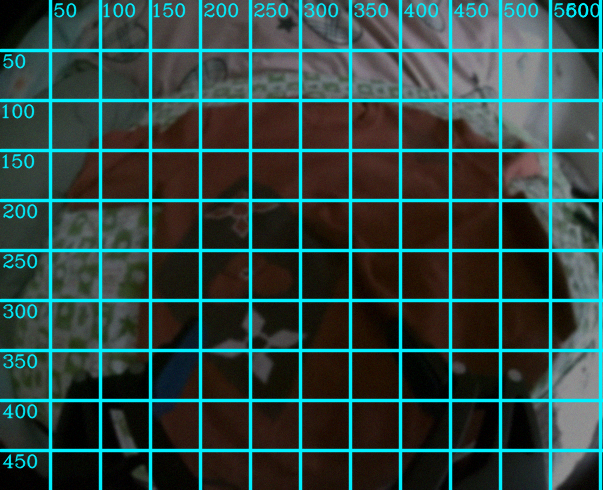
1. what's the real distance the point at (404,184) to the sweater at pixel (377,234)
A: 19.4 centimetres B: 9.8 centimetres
B
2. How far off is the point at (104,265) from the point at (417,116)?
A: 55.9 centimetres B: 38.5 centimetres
A
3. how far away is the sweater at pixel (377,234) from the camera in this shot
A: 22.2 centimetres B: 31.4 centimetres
A
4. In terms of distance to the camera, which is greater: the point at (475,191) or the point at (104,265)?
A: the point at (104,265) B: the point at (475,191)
B
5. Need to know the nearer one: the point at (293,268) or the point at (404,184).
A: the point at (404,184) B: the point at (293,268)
B
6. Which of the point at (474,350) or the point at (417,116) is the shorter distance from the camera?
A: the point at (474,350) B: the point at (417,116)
A
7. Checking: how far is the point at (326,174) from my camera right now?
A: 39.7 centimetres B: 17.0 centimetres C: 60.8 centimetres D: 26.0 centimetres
D
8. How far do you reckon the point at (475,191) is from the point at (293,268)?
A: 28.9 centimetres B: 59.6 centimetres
A
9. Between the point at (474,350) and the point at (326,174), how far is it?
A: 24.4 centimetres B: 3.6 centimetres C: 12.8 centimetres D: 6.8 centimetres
A
